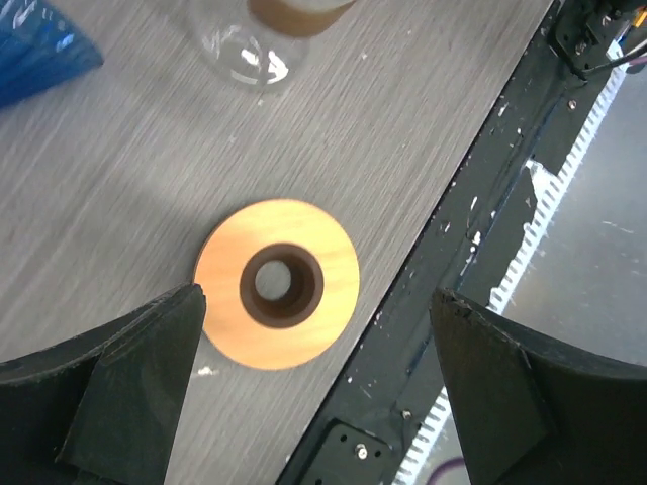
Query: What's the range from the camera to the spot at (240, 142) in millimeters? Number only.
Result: 282
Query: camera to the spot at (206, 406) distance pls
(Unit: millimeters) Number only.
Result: 289
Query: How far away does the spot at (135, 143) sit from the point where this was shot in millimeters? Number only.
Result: 256
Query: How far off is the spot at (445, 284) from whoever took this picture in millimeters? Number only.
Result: 366
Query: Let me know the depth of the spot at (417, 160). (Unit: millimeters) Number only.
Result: 343
